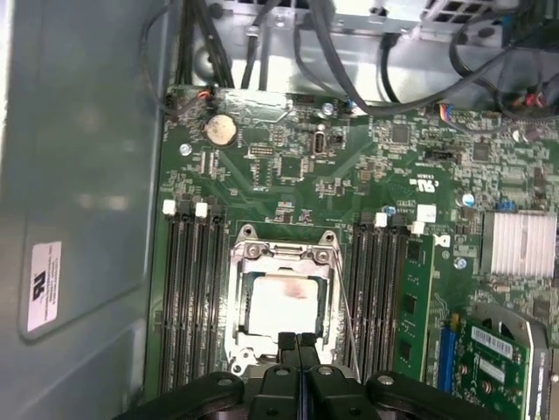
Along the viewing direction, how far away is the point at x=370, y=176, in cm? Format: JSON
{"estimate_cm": 23.8}

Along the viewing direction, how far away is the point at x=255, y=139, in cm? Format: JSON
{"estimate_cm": 23.6}

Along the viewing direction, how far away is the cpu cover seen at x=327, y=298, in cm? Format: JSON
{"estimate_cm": 23.2}

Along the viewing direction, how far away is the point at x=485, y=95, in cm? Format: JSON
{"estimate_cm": 25.2}

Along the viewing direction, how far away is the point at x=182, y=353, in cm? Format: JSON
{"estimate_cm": 23.2}

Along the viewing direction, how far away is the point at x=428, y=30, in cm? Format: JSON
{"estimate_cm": 25.3}

